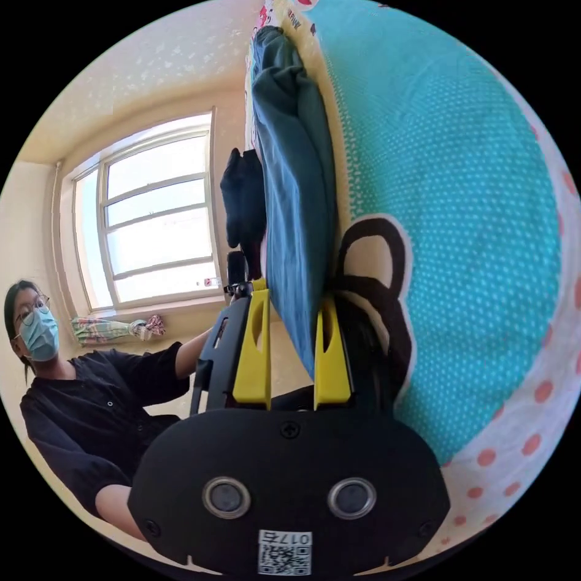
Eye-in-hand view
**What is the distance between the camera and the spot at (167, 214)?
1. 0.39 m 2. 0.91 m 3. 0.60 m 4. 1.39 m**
4.

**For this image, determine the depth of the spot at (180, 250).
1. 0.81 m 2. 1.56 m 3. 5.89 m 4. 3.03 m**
2.

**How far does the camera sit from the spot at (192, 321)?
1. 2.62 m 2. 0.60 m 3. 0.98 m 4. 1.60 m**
4.

